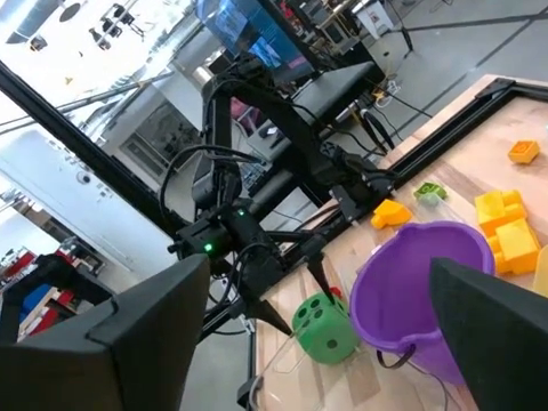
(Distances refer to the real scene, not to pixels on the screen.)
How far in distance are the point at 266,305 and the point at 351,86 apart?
85.0 cm

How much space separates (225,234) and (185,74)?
5.006 m

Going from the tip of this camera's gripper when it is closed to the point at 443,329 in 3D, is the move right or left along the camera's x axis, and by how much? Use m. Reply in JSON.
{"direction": "right", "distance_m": 0.031}

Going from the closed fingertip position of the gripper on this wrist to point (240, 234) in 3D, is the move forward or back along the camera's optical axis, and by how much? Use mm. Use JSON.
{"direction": "forward", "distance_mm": 447}

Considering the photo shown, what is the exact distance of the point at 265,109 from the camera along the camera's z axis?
701mm

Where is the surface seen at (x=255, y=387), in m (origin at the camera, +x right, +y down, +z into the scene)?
(-0.034, 0.328, 0.667)

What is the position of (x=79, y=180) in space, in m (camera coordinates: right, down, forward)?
(-2.140, -0.269, 4.150)

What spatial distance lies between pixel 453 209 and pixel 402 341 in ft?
1.220

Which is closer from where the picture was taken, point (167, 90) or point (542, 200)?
point (542, 200)

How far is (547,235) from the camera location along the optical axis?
472mm

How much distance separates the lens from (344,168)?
2.536 feet

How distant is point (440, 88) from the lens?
3137mm

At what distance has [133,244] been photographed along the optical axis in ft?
14.298

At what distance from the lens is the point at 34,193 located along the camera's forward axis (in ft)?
12.721

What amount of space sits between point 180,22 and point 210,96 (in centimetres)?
485.3

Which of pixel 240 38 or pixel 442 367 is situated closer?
pixel 442 367

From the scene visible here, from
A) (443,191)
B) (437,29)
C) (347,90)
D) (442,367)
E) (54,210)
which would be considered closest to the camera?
(442,367)

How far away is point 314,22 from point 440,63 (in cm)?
202.3

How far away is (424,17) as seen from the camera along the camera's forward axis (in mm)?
4855

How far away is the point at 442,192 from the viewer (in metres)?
0.678

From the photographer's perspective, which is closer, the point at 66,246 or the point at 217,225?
the point at 217,225

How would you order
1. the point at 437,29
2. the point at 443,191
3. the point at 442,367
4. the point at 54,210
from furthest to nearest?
the point at 437,29
the point at 54,210
the point at 443,191
the point at 442,367

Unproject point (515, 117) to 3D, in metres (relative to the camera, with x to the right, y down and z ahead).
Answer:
(0.463, -0.170, 0.694)

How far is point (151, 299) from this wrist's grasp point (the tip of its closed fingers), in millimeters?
51

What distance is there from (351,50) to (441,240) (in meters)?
3.522

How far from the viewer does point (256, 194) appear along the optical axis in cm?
128.0

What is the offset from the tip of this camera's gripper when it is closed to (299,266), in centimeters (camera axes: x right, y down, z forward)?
(4.7, 12.4, 76.4)
